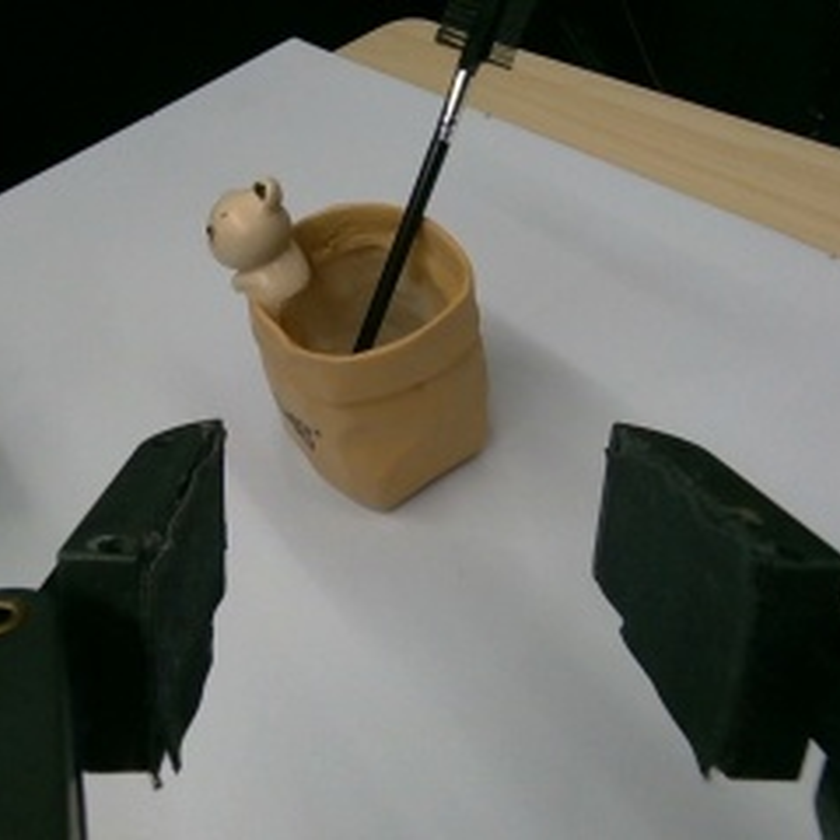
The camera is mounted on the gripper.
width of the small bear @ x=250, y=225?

2.4 cm

